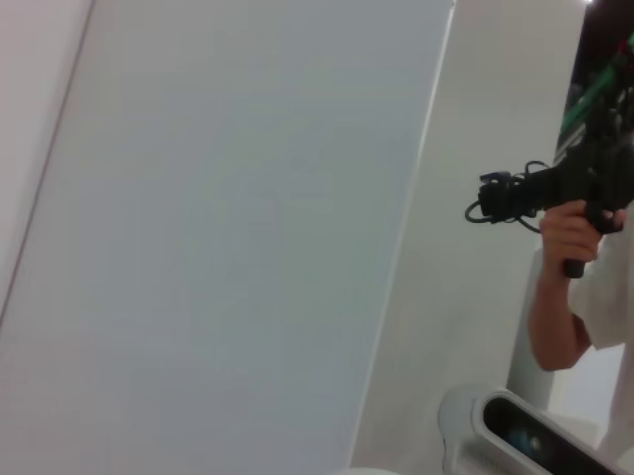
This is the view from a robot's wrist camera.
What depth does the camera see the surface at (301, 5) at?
90.6 centimetres
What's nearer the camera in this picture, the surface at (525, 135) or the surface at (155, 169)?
the surface at (155, 169)
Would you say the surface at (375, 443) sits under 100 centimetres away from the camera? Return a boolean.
false
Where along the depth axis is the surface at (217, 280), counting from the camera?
85.2 centimetres
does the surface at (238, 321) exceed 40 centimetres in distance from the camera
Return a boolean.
true
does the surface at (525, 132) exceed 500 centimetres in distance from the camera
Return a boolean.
false
